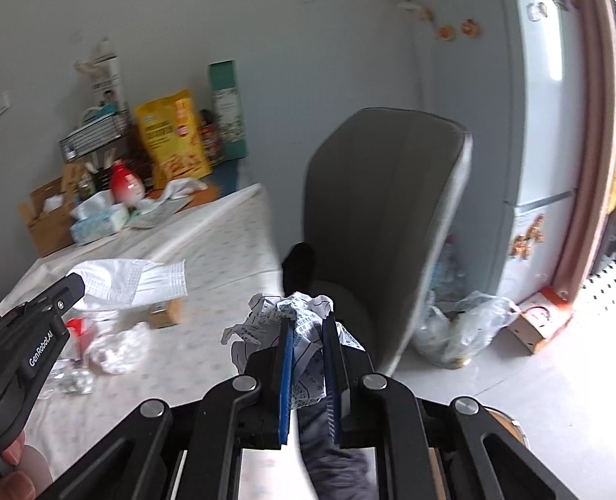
Measured from the camera, is the surface at (171, 148) farther than the surface at (87, 288)? Return a boolean.
=> True
Measured from the camera, is the surface at (419, 473) farther than the surface at (315, 286)? Return a boolean.
=> False
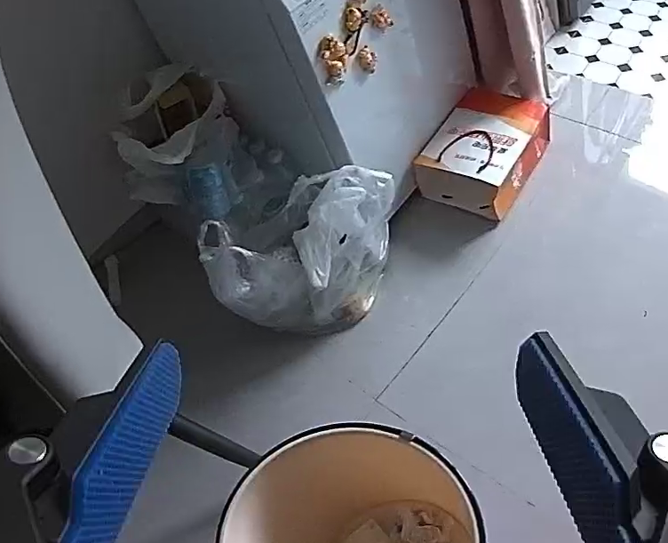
Measured from the camera, is the surface at (70, 64) farther than the surface at (658, 308)? Return a boolean.
=> True
Measured from the camera, is the surface at (498, 324) farther than the surface at (62, 203)? Return a boolean.
=> False
